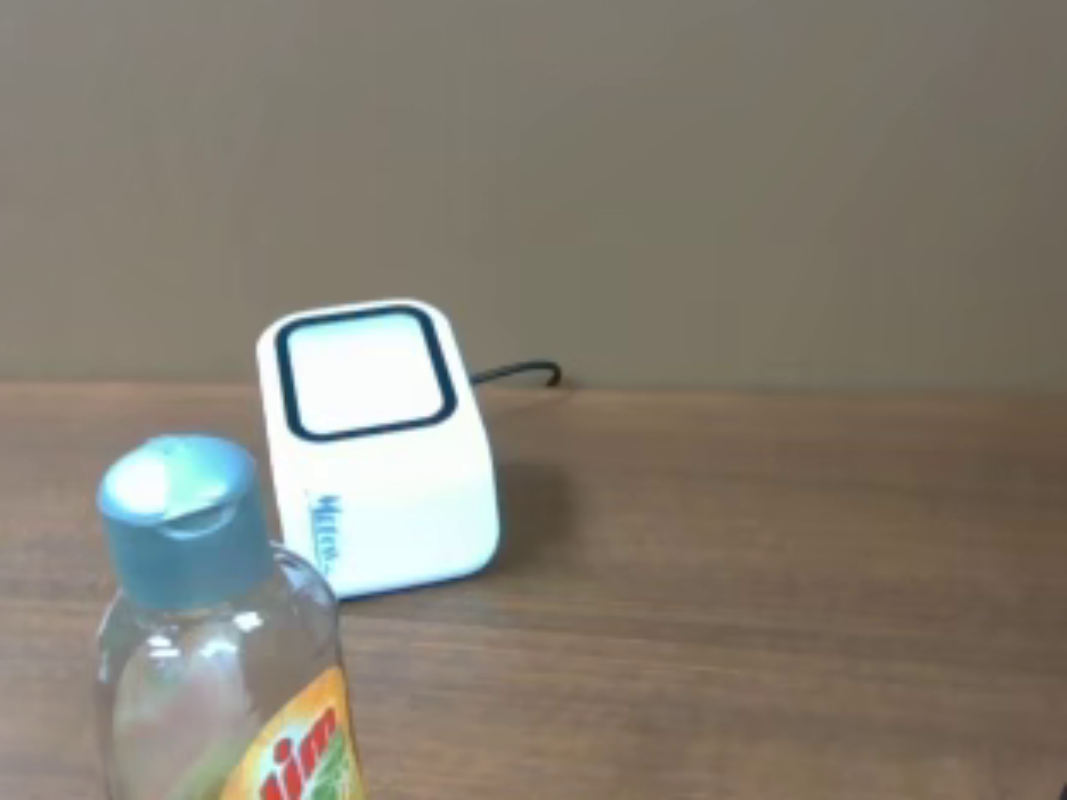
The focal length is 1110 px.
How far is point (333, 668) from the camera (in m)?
0.25
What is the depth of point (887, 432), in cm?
56.7
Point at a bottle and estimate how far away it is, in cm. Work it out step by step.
Position in the image: (220, 685)
Opposite edges: (103, 764), (349, 722)
Size in pixels = √((349 − 103)² + (764 − 722)²) = 250 px
True size ≈ 5.3 cm
Depth = focal length × true size / size in pixels = 1110 × 5.3 / 250 = 23.5 cm
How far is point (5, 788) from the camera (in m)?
0.37
